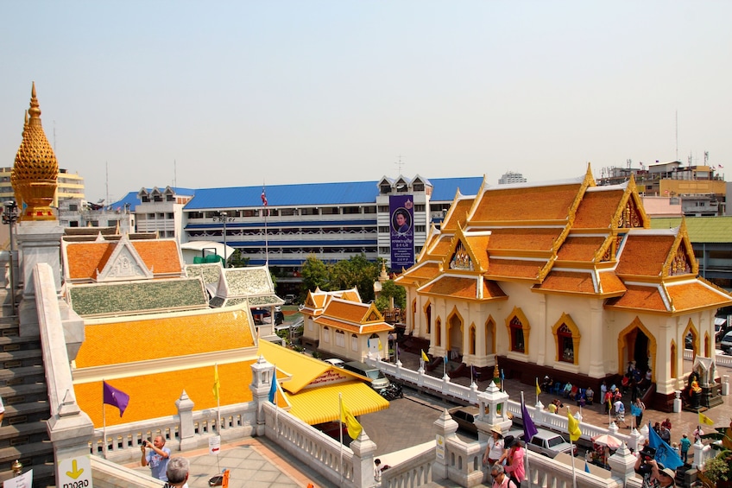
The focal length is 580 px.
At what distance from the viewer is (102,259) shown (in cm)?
3212

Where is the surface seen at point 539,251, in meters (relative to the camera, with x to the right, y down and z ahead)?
(8.15, 0.36, 27.38)

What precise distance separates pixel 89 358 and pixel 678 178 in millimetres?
80693

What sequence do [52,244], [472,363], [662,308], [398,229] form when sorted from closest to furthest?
[52,244], [662,308], [472,363], [398,229]

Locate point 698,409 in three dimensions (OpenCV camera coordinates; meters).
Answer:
(12.96, 6.46, 22.77)

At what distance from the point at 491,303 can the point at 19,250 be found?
21.5 metres

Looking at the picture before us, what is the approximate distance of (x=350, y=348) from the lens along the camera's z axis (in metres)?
32.8

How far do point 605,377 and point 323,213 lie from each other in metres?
47.4

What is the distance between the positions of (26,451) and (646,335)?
75.7 feet

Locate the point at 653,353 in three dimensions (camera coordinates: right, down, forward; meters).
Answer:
(11.60, 4.42, 23.55)

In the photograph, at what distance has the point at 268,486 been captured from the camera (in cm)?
1130

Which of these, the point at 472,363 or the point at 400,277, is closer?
the point at 472,363

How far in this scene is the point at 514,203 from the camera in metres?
30.8

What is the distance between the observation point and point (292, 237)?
226ft

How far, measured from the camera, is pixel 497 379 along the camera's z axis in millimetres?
27375

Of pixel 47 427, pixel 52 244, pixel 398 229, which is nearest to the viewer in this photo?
pixel 47 427

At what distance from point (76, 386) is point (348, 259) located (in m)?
50.8

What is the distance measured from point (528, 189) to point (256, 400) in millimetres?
20827

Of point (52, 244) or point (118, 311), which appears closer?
point (52, 244)

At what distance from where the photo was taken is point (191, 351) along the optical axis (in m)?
16.7

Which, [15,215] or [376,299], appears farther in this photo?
[376,299]

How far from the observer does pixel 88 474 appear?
25.8 ft

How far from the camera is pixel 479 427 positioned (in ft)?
37.9
